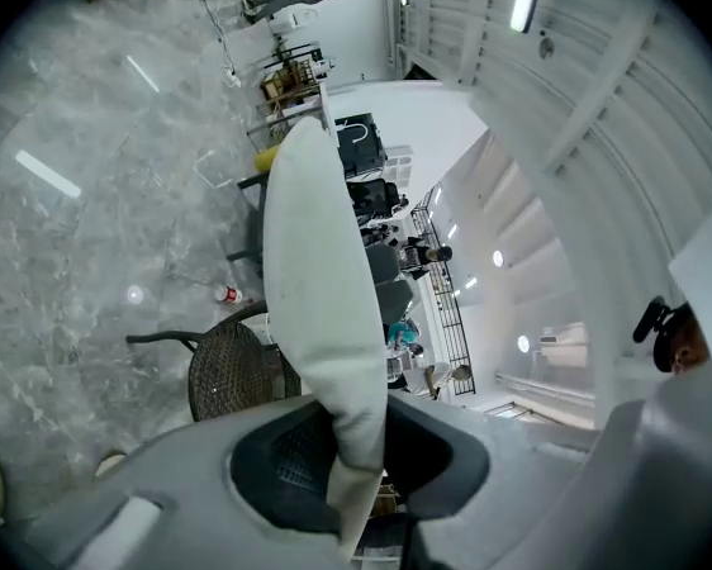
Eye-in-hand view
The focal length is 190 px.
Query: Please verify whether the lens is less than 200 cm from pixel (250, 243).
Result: yep
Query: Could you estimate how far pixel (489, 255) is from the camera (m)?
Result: 6.311 m
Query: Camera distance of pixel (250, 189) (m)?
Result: 1.471 m
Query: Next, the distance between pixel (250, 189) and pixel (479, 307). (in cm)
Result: 735.5 cm
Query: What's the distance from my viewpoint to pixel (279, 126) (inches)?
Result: 74.4 in
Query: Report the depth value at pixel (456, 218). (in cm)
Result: 697.5 cm
